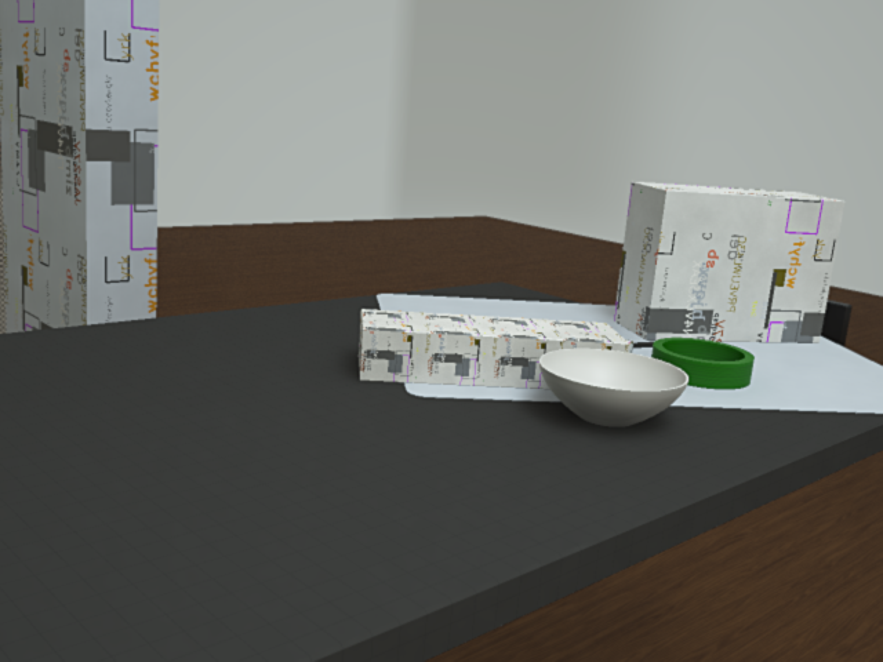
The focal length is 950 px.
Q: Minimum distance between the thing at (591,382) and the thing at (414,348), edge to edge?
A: 9 millimeters
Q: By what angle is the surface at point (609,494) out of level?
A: 0 degrees
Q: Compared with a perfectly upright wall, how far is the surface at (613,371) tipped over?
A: 37 degrees
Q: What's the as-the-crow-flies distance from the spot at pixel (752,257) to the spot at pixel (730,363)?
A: 214 millimeters
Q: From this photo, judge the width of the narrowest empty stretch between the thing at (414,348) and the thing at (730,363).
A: 49 millimeters
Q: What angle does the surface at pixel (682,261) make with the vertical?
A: 0 degrees
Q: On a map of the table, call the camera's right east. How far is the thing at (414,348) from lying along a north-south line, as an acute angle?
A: 83 degrees
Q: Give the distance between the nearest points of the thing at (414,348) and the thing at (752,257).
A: 146 millimeters
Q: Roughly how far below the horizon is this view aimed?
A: 14 degrees
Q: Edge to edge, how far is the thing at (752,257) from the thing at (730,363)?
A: 78 millimeters
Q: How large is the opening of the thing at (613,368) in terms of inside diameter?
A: 112 millimeters
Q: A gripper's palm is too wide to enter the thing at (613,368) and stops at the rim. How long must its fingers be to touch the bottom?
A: 37 millimeters
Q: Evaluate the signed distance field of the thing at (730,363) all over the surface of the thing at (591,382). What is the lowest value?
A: 86 millimeters
